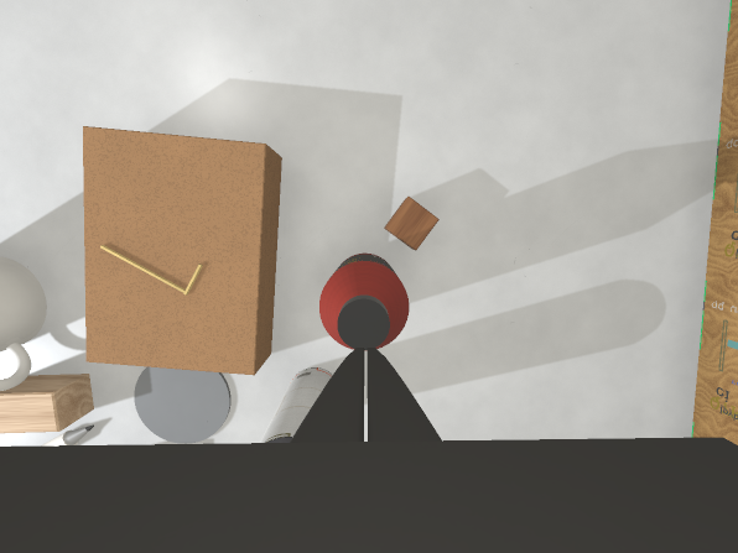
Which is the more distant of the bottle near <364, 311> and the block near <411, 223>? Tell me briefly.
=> Farther: the block
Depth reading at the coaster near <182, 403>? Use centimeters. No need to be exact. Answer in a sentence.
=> It's 37 cm away.
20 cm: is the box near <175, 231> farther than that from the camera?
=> Yes.
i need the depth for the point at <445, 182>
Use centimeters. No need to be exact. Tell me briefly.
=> About 35 cm from the camera.
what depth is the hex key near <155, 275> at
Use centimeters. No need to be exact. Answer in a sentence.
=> It's 30 cm away.
